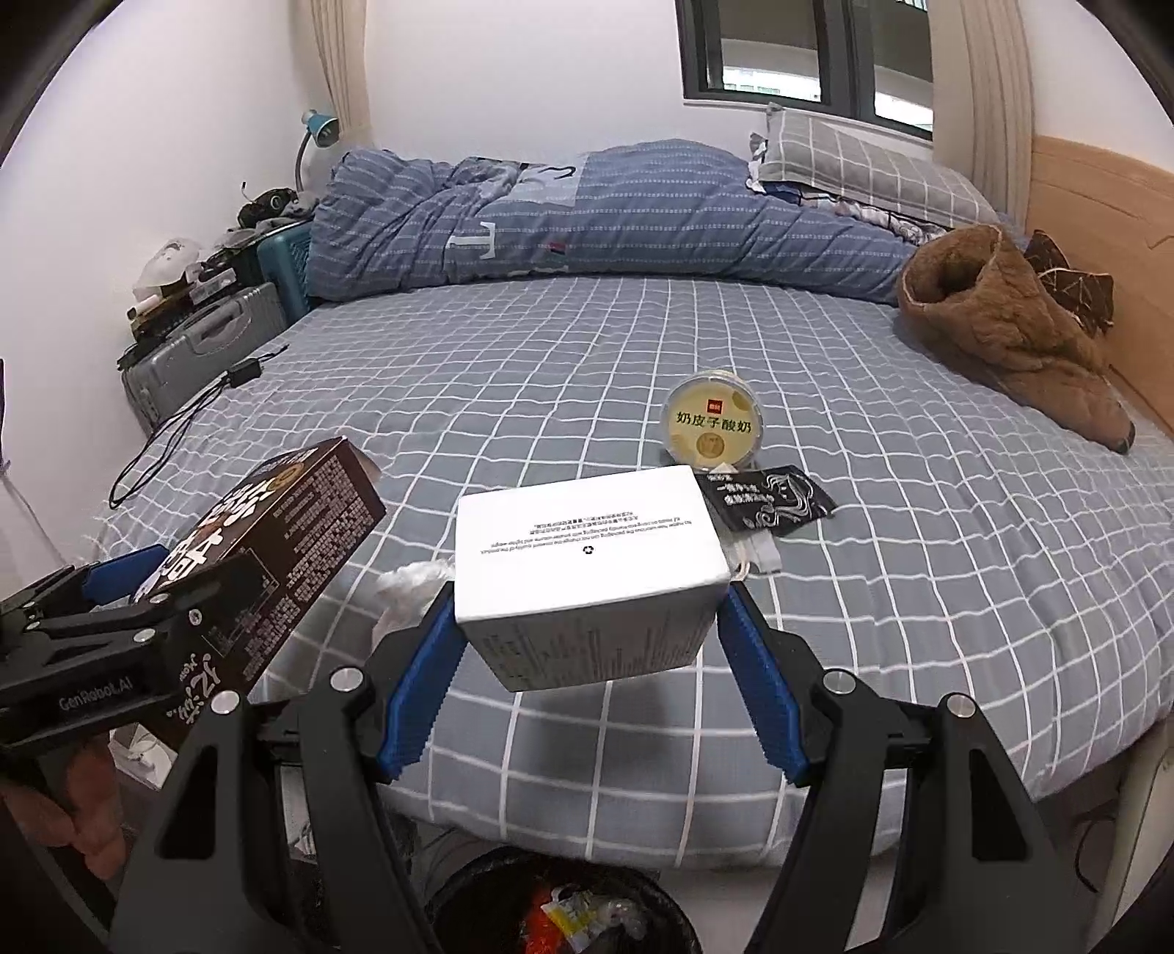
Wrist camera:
Rotate the picture 90 degrees clockwise: which edge, bottom or top, is the suitcase at (230, 329) now closer to?
=> top
For the suitcase at (230, 329) to be kept by the crop, which half of the frame should be trimmed off, right or left?
=> right
